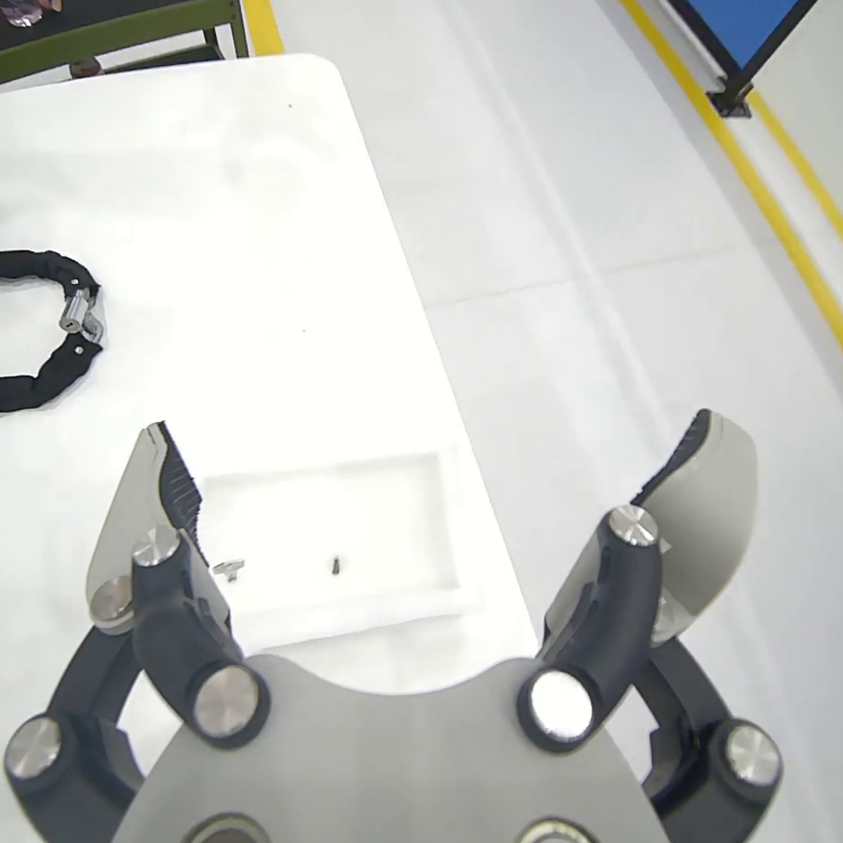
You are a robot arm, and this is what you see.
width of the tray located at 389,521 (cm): 19.0
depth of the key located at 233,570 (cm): 39.1
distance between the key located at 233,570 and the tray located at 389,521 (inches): 5.7
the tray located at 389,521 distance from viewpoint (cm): 42.0
